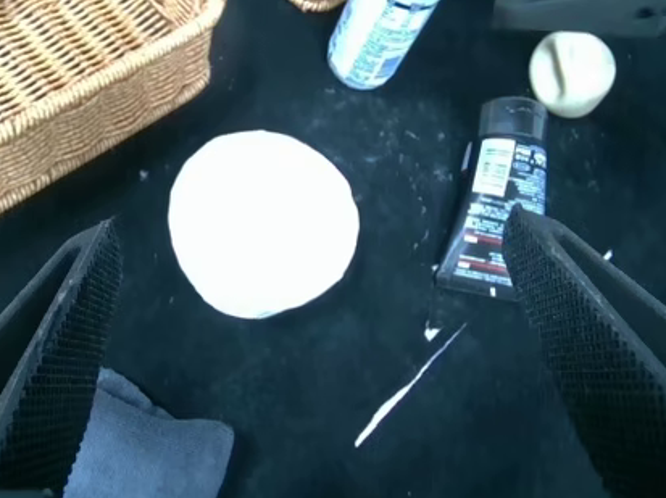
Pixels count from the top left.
Does the cloth located at x=147, y=469 come before or after the image centre in a right-to-left scan? After
Taking max over x of the image's centre point and the cloth located at x=147, y=469, which would be picked, the centre or the object? The centre
